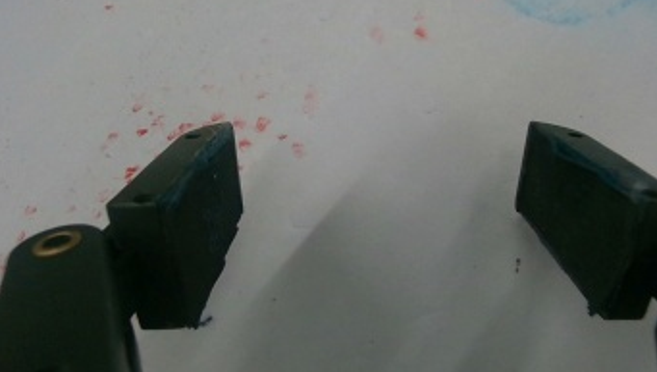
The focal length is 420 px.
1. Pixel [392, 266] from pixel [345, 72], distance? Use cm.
~6.6 cm
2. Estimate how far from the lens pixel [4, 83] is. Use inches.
~7.3 in
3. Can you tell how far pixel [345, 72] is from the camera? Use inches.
~5.4 in
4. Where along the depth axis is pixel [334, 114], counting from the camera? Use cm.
~13.3 cm
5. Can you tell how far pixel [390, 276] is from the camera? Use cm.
~10.9 cm
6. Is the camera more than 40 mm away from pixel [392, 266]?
yes
